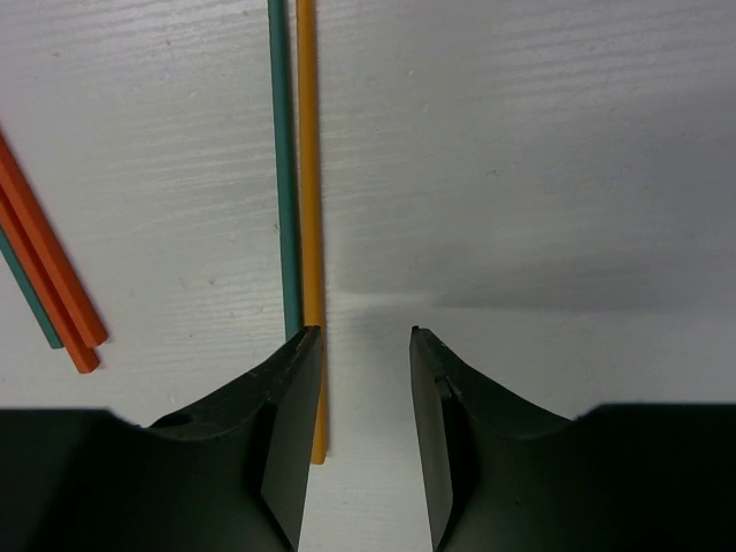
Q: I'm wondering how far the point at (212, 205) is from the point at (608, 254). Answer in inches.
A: about 5.3 in
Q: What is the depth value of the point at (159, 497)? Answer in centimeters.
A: about 4.4 cm
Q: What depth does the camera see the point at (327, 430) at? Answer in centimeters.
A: about 19.1 cm
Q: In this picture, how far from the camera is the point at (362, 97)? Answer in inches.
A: about 5.4 in
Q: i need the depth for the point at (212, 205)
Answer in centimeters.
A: about 15.9 cm
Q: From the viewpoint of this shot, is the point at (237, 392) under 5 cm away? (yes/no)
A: no
